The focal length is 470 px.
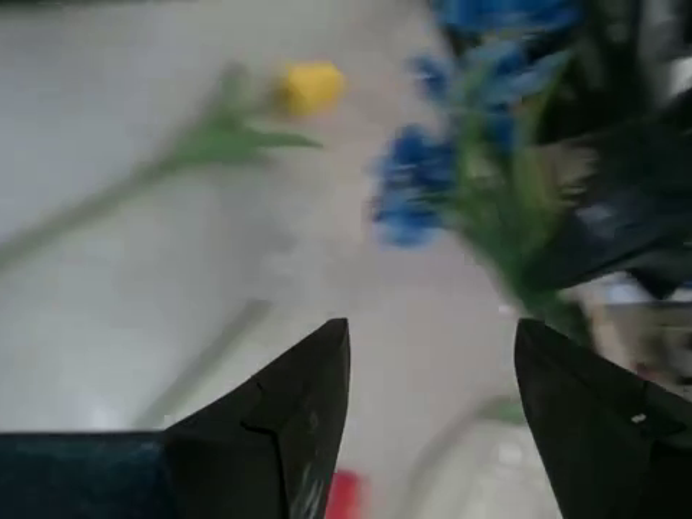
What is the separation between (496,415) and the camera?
489 millimetres

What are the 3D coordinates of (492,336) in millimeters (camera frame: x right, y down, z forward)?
(167, 87, 514)

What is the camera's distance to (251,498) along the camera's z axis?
0.168 ft

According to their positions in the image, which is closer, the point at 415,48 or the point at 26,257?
the point at 26,257

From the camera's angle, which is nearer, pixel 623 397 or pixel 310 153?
pixel 623 397

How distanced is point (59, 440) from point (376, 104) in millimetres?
424

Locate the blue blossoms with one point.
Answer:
(420, 180)

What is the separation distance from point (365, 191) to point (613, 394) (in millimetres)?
339

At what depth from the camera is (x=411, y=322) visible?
0.41 metres

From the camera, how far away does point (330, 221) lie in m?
0.36

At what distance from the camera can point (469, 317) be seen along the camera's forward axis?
484mm

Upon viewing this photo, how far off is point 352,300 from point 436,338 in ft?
0.38

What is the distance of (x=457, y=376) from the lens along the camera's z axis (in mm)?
450

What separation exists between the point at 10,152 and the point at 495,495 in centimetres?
48.5

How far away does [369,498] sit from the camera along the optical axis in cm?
33.9

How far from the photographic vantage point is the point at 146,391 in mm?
244

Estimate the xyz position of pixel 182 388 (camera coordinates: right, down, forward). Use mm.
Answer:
(-87, 69, 257)

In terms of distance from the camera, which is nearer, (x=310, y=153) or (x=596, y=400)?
(x=596, y=400)
